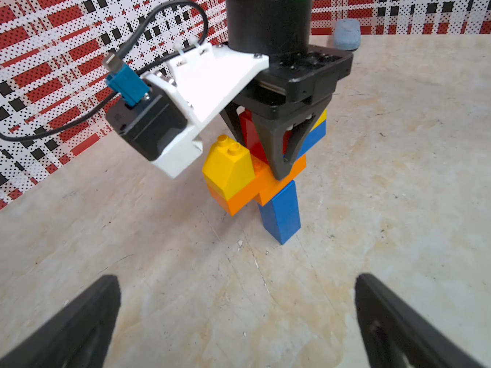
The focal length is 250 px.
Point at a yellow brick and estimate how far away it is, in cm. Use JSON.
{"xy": [229, 172], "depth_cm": 18.3}
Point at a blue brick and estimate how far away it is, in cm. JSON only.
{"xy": [280, 215], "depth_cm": 25.4}
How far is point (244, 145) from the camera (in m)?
0.23
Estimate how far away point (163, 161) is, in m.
0.14
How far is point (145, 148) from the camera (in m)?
0.13
